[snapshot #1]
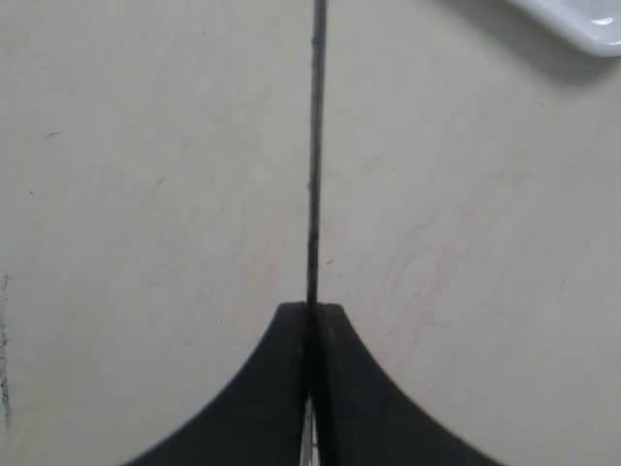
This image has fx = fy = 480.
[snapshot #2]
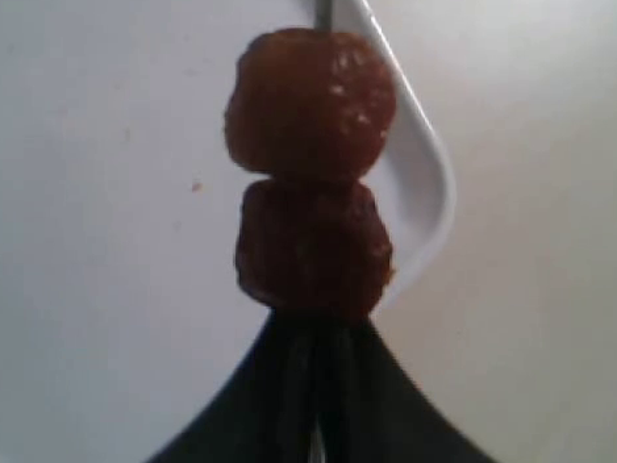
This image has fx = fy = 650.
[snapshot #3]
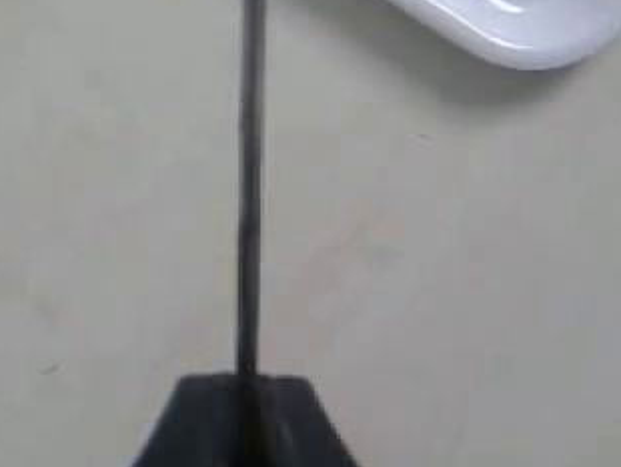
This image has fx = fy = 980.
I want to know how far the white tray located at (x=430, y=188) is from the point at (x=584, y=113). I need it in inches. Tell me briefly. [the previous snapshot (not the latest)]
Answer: ~4.4 inches
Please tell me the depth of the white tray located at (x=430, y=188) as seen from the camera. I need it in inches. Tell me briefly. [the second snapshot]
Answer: 9.9 inches from the camera.
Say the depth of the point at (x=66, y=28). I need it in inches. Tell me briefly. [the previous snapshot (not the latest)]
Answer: About 7.1 inches from the camera.
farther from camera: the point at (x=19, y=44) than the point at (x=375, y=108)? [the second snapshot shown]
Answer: yes
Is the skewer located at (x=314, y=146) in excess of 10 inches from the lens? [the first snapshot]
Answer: no
